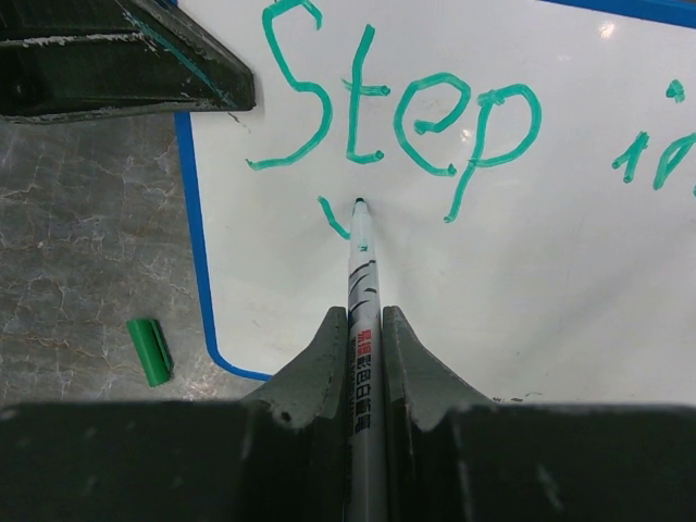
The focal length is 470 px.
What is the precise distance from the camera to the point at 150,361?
28.1 cm

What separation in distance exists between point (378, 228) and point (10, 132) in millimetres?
273

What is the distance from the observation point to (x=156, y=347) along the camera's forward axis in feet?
0.938

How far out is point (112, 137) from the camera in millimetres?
312

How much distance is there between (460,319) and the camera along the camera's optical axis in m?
0.212

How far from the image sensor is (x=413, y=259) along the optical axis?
7.67 inches

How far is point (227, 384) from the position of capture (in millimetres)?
287

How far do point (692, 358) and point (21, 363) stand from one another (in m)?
0.366

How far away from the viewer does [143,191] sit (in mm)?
307

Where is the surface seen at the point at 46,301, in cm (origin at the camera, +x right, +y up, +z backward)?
(-18.5, -2.5, -29.8)

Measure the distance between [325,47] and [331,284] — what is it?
3.96 inches

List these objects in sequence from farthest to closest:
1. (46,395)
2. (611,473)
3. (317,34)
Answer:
(46,395) → (317,34) → (611,473)

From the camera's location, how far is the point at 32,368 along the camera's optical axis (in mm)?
292

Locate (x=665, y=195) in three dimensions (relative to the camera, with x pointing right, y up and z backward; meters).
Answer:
(0.112, 0.023, -0.159)

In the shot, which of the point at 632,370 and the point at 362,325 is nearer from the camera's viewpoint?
the point at 362,325

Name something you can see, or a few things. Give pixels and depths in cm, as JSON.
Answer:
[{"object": "green marker", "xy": [360, 256], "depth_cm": 15.9}, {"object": "green cap", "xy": [149, 350], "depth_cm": 28.3}]

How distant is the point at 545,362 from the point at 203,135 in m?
0.182

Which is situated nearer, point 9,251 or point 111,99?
point 111,99
